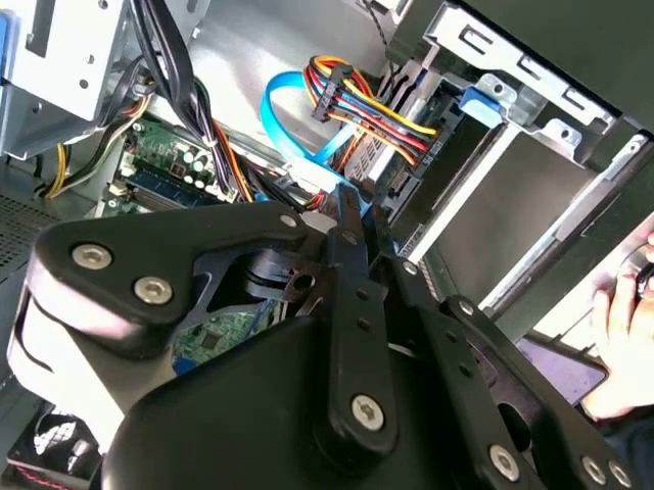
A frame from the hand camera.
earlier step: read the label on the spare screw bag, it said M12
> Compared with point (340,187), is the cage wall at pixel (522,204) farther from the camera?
Yes
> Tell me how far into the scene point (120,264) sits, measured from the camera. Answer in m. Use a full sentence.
Seen from the camera, point (120,264) lies at a depth of 0.071 m.
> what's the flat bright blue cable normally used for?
carrying data to a drive
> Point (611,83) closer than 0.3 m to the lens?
Yes
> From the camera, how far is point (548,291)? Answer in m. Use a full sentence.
In this image, the depth of point (548,291) is roughly 0.185 m.
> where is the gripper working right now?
it's inside an open computer case with a bare metal interior.
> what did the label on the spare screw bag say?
it said M12
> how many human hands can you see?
there's one hand, over at the right edge.
